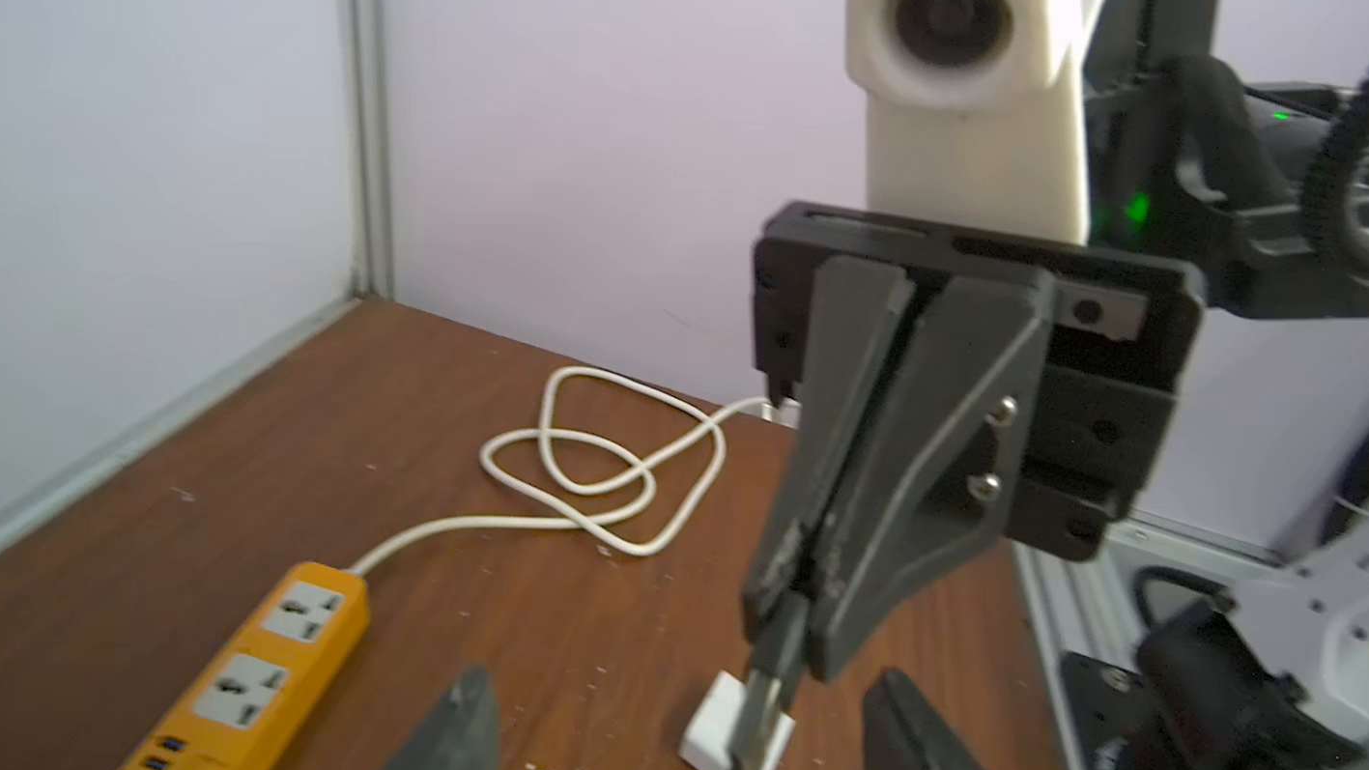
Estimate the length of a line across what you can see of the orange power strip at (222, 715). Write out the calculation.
Physical size ≈ 5.9 cm
Opposite edges: (190, 688), (276, 760)
Size in the image = sqrt((276 - 190)^2 + (760 - 688)^2) = 112 px
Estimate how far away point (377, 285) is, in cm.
75.0
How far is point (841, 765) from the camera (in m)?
0.409
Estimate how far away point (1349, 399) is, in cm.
54.8
